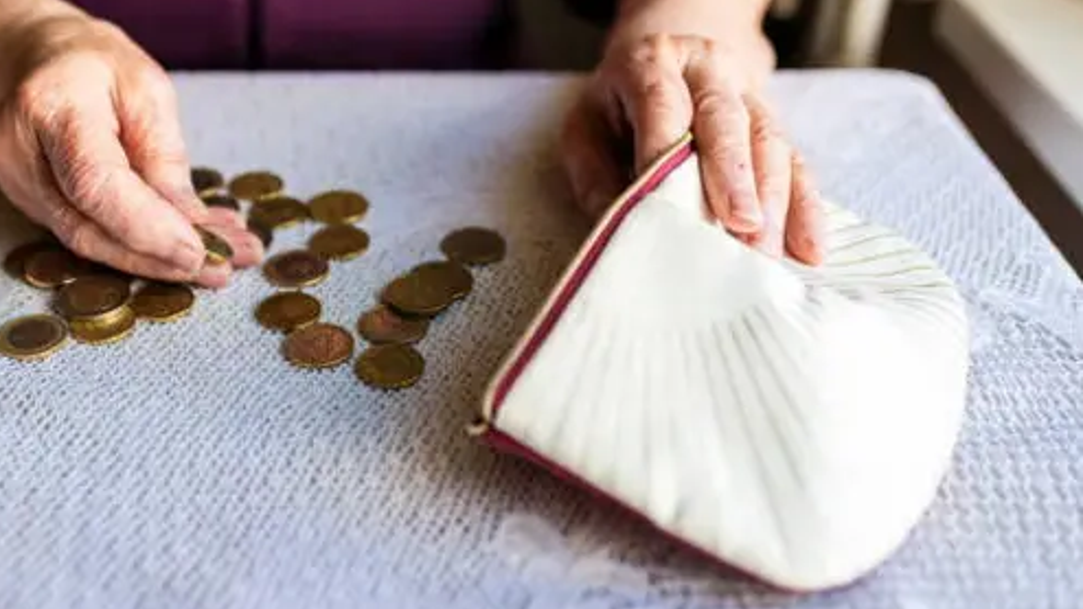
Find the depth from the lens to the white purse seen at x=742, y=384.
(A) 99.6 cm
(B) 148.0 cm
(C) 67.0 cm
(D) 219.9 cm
C
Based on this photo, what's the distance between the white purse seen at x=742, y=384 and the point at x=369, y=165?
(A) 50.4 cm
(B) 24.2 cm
B
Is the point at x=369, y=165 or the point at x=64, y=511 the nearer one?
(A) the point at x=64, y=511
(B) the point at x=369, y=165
A
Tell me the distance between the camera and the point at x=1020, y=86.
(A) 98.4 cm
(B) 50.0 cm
A
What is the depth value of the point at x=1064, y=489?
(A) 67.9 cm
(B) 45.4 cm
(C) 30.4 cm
A
